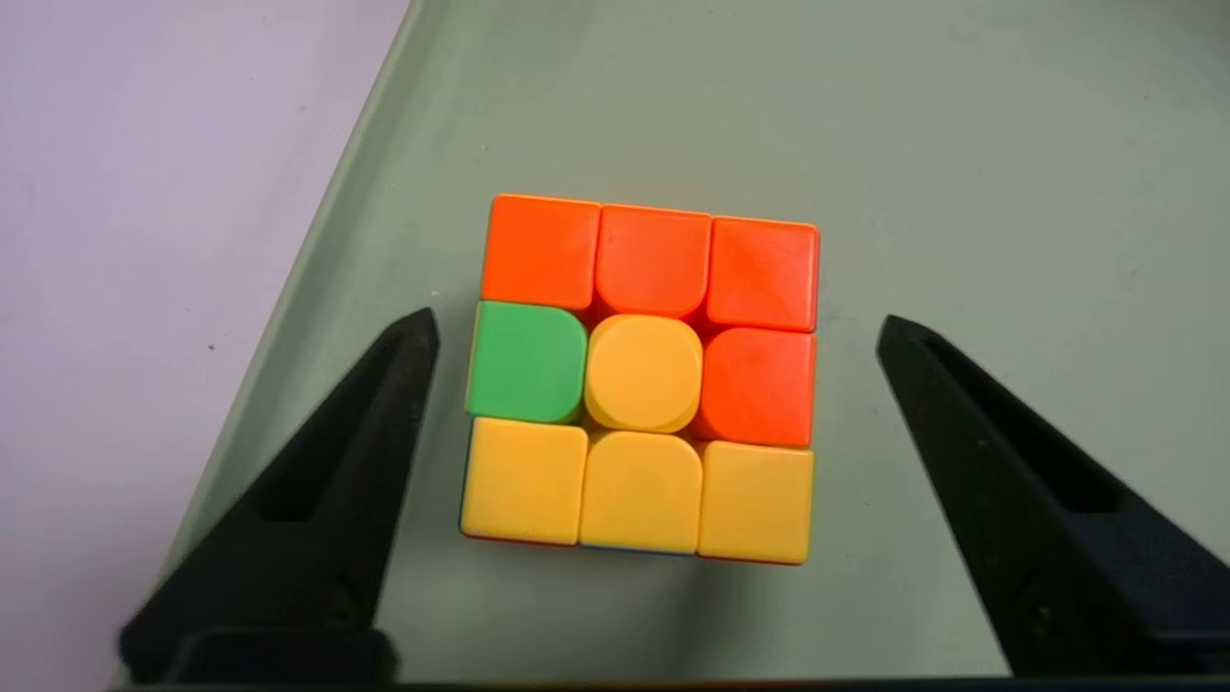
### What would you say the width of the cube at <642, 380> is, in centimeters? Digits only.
1.8

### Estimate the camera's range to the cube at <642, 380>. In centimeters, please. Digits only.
9.8

